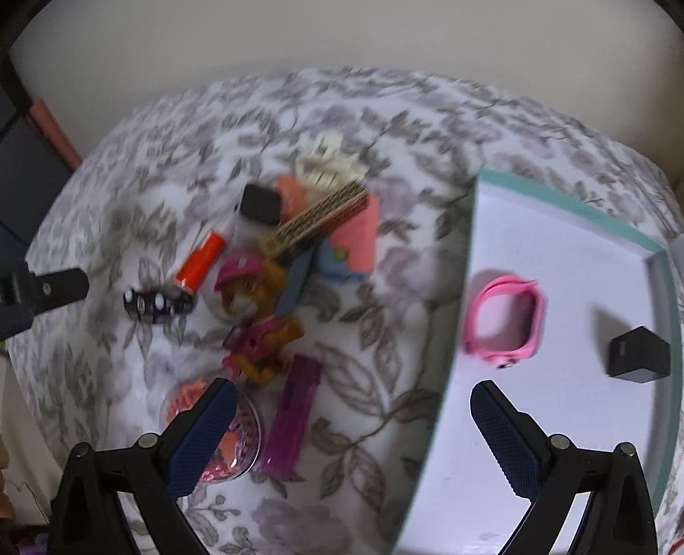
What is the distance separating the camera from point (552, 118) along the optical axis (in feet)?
0.894

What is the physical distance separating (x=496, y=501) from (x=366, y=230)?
8.04 inches

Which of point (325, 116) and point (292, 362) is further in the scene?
point (325, 116)

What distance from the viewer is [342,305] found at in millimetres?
192

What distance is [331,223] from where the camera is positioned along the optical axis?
186 millimetres

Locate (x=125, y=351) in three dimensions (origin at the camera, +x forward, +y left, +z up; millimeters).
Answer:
(199, 201, -64)

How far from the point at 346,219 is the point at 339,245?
1.9 centimetres

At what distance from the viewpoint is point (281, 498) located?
137 mm

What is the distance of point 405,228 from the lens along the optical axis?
21.3 cm

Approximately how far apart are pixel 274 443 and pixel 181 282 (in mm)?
138

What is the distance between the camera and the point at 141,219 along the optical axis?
10.76 inches

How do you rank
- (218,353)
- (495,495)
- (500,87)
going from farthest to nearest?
(500,87), (218,353), (495,495)

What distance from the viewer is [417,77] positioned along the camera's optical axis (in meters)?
0.332

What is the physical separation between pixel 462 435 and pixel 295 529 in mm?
123

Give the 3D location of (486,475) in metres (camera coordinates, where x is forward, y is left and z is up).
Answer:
(0.124, -0.088, -0.119)

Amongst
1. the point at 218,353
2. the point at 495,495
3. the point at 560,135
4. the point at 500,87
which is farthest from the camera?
the point at 500,87

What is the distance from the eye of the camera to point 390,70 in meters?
0.352

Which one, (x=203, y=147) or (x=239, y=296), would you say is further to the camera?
(x=203, y=147)

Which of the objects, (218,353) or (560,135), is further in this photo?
(560,135)

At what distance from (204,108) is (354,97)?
0.893ft

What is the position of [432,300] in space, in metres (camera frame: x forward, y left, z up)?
(0.185, -0.061, -0.015)

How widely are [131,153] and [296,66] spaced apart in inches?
13.28

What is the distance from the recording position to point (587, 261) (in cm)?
17.5
